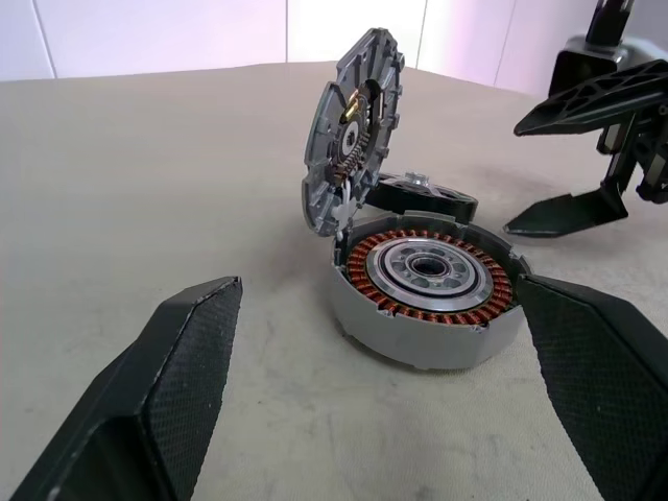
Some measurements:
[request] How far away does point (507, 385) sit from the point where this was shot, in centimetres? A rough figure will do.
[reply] The camera is 15 centimetres from point (507, 385).
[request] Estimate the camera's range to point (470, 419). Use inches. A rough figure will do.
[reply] It's about 5 inches away.
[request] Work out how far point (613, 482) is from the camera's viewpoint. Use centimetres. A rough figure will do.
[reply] It's about 7 centimetres away.
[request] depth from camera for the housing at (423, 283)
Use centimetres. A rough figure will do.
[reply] Roughly 17 centimetres.
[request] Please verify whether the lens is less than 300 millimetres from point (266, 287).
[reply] yes
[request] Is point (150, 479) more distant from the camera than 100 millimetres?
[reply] no
